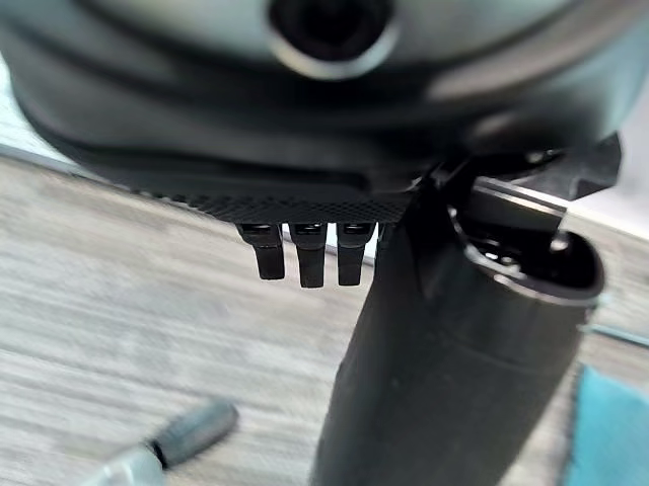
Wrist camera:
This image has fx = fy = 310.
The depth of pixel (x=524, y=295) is 5.4 centimetres.
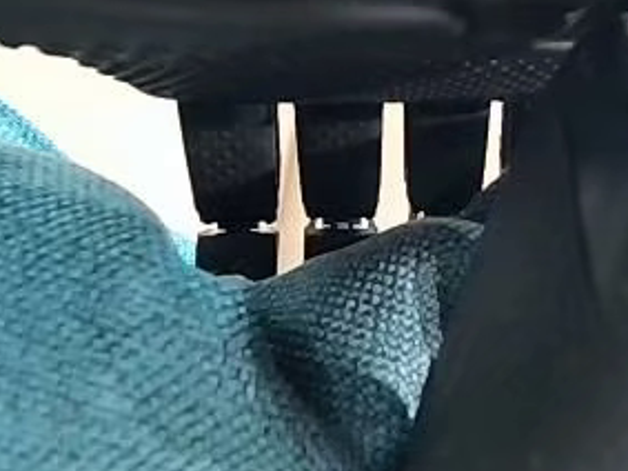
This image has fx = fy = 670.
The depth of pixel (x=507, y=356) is 7.1 centimetres.
